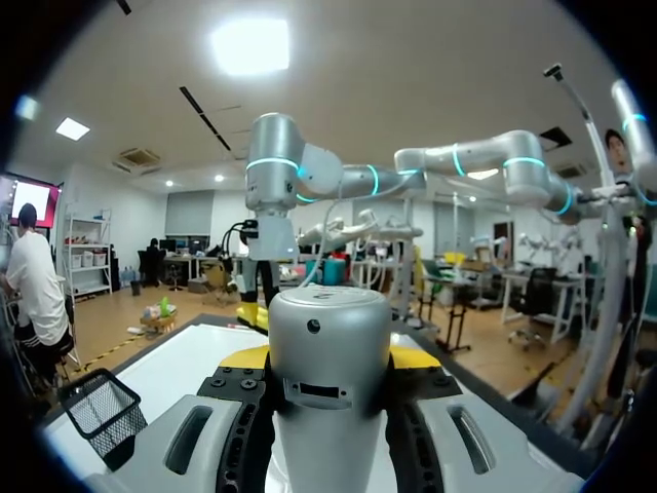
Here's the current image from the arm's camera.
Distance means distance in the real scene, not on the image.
- straight-line distance the spot at pixel (272,290) to the spot at pixel (479,181): 188.3in
- the spot at pixel (428,405)/the spot at pixel (204,373) closer to camera: the spot at pixel (428,405)
- spatial distance the spot at pixel (294,155) to the spot at pixel (204,373): 16.8in
- less depth (the spot at pixel (272,290) vs the spot at pixel (153,178)): the spot at pixel (272,290)
- greater camera distance (the spot at pixel (479,181), the spot at pixel (404,301)): the spot at pixel (479,181)
- distance from camera to the spot at pixel (294,155): 14.6in
